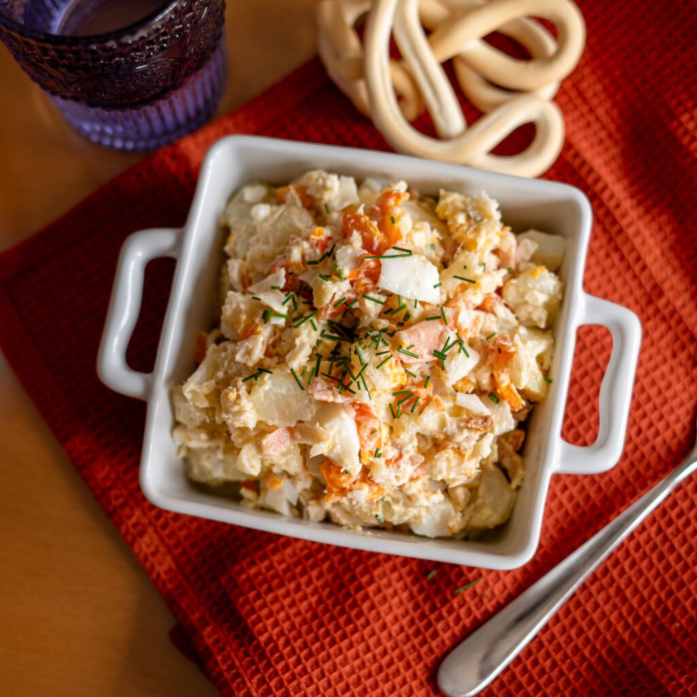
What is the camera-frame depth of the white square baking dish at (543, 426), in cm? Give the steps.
Edge pixels: (110, 296), (633, 392)
Real size parallel to the image plane ≈ 18.9 cm
Size in pixels = √((633 − 110)² + (392 − 296)²) = 532 px
Focal length ≈ 1490 px
Distance from the camera = focal length × real size / size in pixels = 1490 × 18.9 / 532 = 52.9 cm
